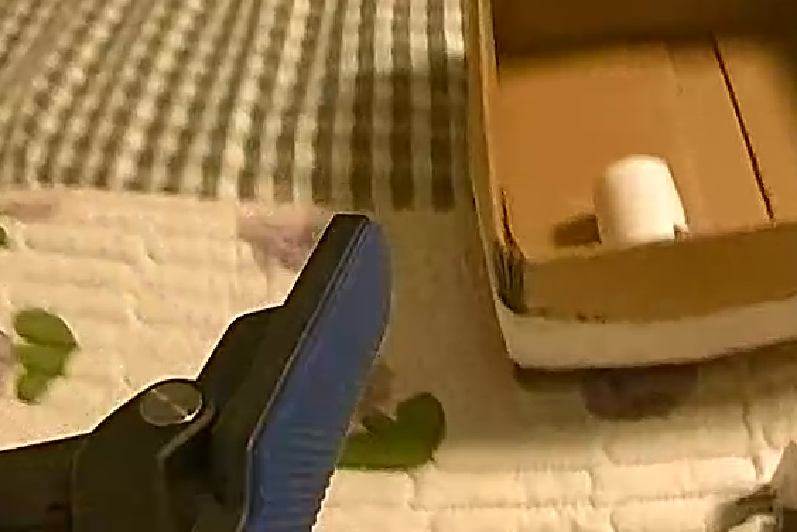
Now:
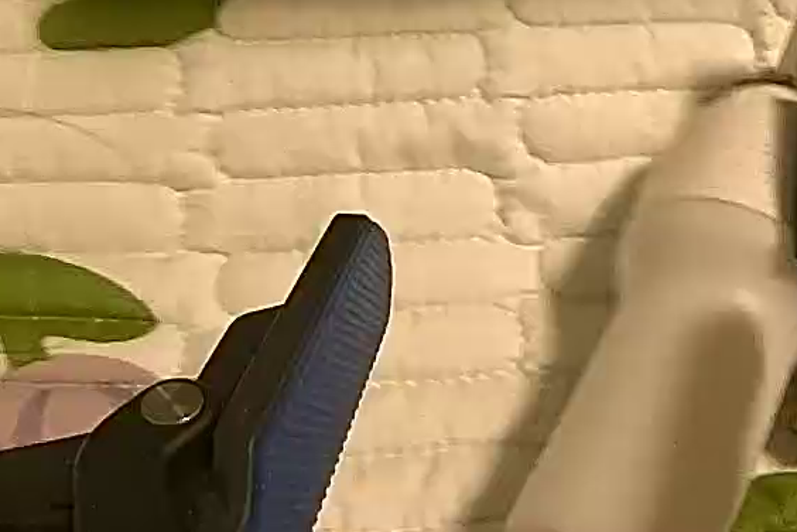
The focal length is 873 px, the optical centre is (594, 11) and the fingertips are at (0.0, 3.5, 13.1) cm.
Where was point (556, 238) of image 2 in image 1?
out of view
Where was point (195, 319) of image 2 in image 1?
out of view
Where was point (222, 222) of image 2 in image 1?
out of view
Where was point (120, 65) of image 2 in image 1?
[376, 479]
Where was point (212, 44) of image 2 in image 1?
[431, 470]
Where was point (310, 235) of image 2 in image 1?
out of view
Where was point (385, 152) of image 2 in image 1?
out of view
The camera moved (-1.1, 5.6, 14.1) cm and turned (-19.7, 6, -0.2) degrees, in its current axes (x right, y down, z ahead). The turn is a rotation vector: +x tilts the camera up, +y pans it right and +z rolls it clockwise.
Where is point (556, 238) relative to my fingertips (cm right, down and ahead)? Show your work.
Match in image 1: out of view, so can't triangulate
Estimated depth ≈ 16.5 cm
Right of the camera = (x - centre x) * depth / focal length = (556 - 594) * 16.5 / 873 = -0.7 cm
Down from the camera = (y - centre y) * depth / focal length = (238 - 11) * 16.5 / 873 = 4.3 cm
Offset = (right, down, depth) - fingertips = (-0.7, 4.3, 16.5) - (0.0, 3.5, 13.1) = (-0.7, 0.8, 3.4) cm
Is that point where the fingertips would close? no
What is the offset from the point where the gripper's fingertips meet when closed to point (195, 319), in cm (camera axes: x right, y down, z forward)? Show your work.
Match in image 1: out of view, so can't triangulate
Estimated depth ≈ 14.1 cm
Right of the camera ≈ -7.3 cm
Down from the camera ≈ 5.6 cm
Offset = (right, down, depth) - fingertips = (-7.3, 5.6, 14.1) - (0.0, 3.5, 13.1) = (-7.3, 2.1, 1.0) cm
Is that point where the fingertips would close? no
